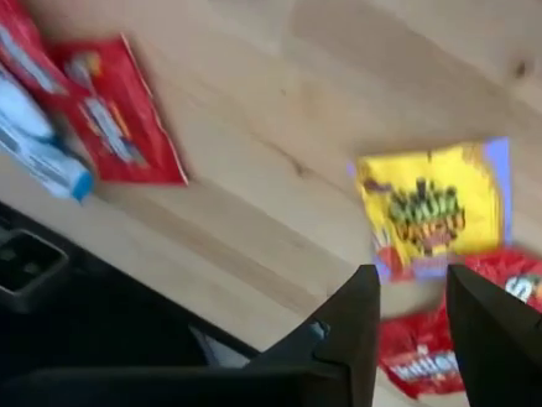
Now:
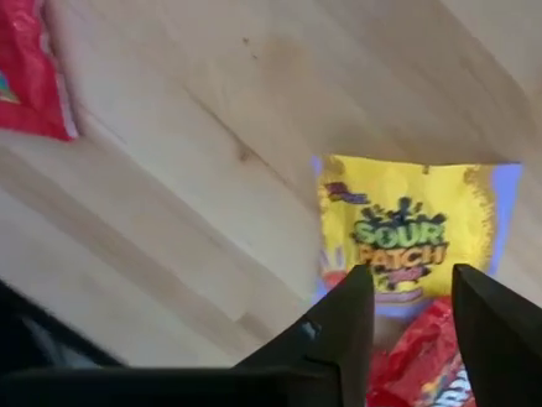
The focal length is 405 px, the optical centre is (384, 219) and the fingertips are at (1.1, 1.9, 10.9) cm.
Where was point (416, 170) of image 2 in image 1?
[423, 156]
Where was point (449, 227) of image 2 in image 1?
[461, 196]
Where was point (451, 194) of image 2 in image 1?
[455, 170]
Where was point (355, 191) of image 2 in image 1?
[382, 181]
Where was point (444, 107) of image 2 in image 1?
[436, 105]
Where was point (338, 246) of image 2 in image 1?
[382, 227]
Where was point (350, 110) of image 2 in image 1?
[369, 122]
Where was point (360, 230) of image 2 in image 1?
[394, 211]
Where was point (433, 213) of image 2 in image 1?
[445, 187]
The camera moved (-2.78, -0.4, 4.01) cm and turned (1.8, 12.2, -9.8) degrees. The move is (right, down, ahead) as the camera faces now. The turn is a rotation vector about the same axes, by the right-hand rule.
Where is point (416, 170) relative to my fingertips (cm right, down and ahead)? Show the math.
Same point in image 1: (423, 156)
Lens distortion: small
Corrected for the turn = (423, 156) rotated by (-1.8, -12.2, 9.8) degrees = (346, 169)
Parallax in x = 346 − 416 = -70 px
Pixels from centre = 346 − 384 = -38 px
Depth = (focal length × move right − pixels from centre × move ahead) ÷ parallax = (405 × (-2.78) − (-38) × 4.01) ÷ (-70) = (-1125.9 − (-152.38)) ÷ (-70) = -973.52 ÷ (-70) = 13.9 cm
Right of the camera = (x − centre x) × depth ÷ focal length = (416 − 384) × 13.9 ÷ 405 = 1.1 cm
Down from the camera = (y − centre y) × depth ÷ focal length = (170 − 219) × 13.9 ÷ 405 = -1.7 cm
From the fingertips = (right, down, depth) − fingertips = (1.1, -1.7, 13.9) − (1.1, 1.9, 10.9) = (0.0, -3.6, 3.0) cm
Between the fingers? no
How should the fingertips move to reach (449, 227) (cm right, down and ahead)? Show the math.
Same point in image 1: (461, 196)
Lens distortion: small
Corrected for the turn = (461, 196) rotated by (-1.8, -12.2, 9.8) degrees = (376, 215)
Parallax in x = 376 − 449 = -73 px
Pixels from centre = 376 − 384 = -8 px
Depth = (focal length × move right − pixels from centre × move ahead) ÷ parallax = (405 × (-2.78) − (-8) × 4.01) ÷ (-73) = (-1125.9 − (-32.08)) ÷ (-73) = -1093.82 ÷ (-73) = 15.0 cm
Right of the camera = (x − centre x) × depth ÷ focal length = (449 − 384) × 15.0 ÷ 405 = 2.4 cm
Down from the camera = (y − centre y) × depth ÷ focal length = (227 − 219) × 15.0 ÷ 405 = 0.3 cm
From the fingertips = (right, down, depth) − fingertips = (2.4, 0.3, 15.0) − (1.1, 1.9, 10.9) = (1.3, -1.6, 4.1) cm
Between the fingers? no
